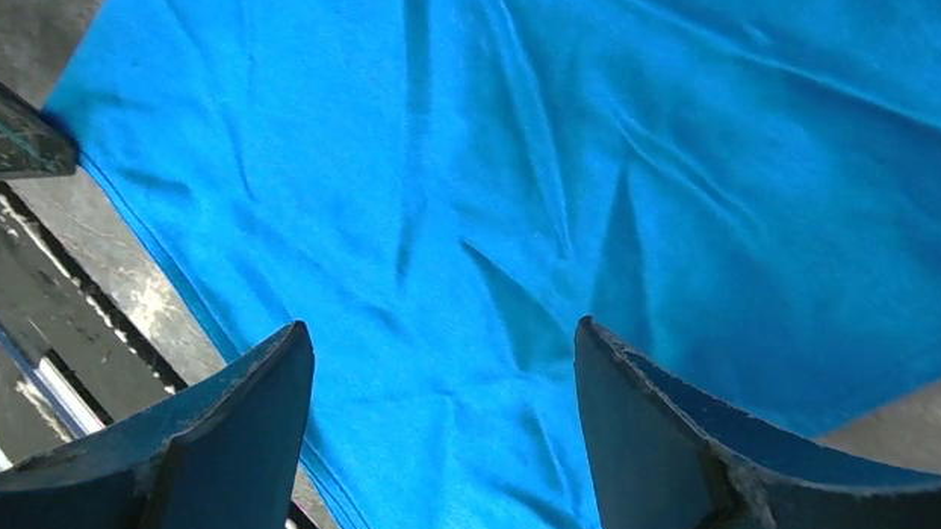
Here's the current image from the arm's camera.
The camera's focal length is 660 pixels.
What's the left-right separation from the fingertips to the bright blue wrinkly cloth napkin at (459, 121)?
=> 0.4 centimetres to the right
How much further along its pointing direction must the tool tip go to reach the level of the bright blue wrinkly cloth napkin at (459, 121)?
=> 7.0 centimetres
